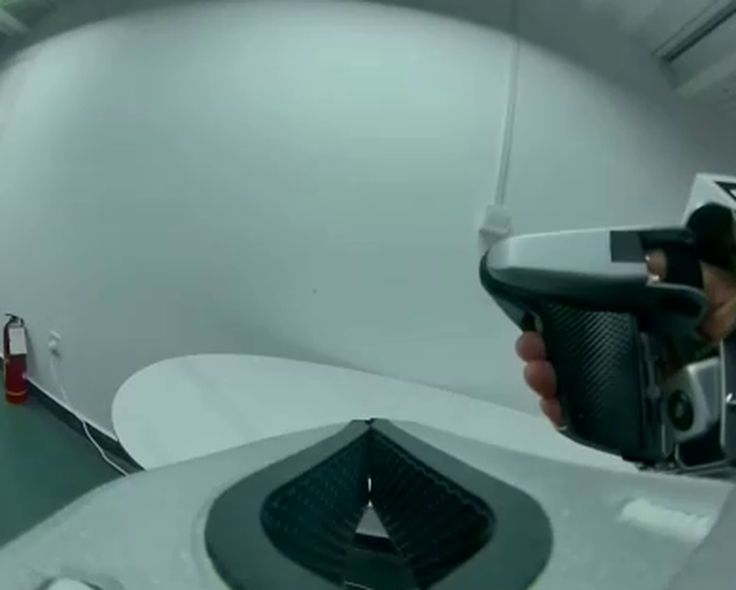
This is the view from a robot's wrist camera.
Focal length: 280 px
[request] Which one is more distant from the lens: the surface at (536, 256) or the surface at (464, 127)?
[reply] the surface at (464, 127)
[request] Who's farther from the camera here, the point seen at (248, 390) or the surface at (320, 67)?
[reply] the surface at (320, 67)
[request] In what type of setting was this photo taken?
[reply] An indoor room
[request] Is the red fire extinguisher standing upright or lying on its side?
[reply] Standing upright
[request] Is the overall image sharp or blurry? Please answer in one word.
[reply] Blurry
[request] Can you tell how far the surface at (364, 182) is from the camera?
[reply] 34.9 inches
